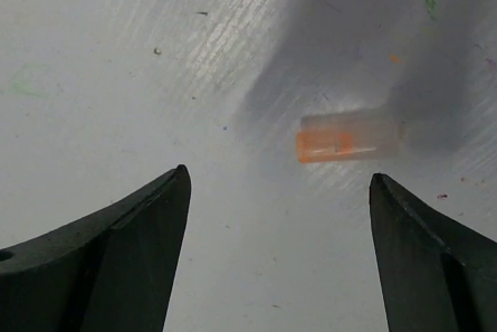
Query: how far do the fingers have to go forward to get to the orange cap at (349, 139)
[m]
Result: around 0.025 meters
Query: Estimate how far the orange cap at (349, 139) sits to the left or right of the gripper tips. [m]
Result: 0.026 meters right
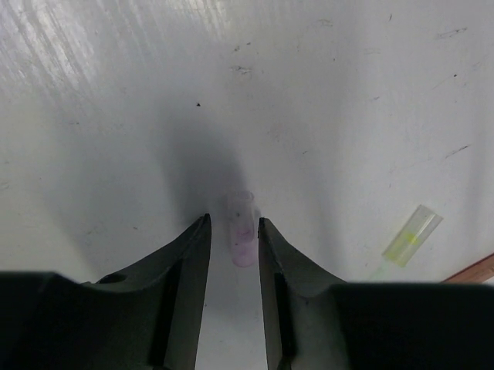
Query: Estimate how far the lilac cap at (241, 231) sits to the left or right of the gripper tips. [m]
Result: 0.003 meters right
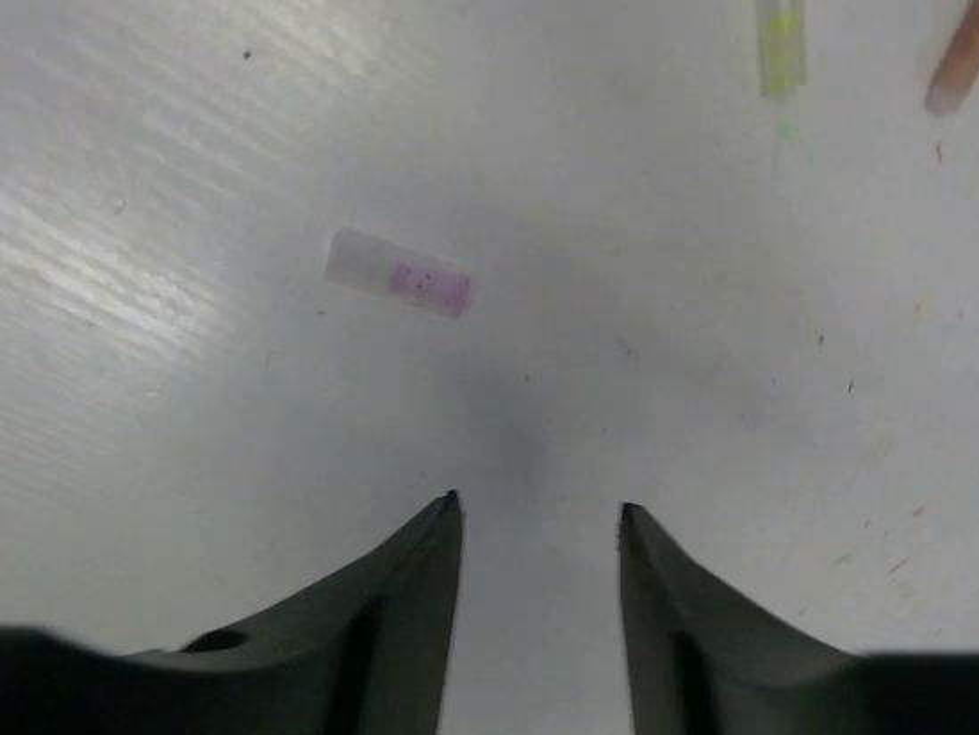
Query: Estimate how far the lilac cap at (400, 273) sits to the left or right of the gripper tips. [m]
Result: 0.044 meters left
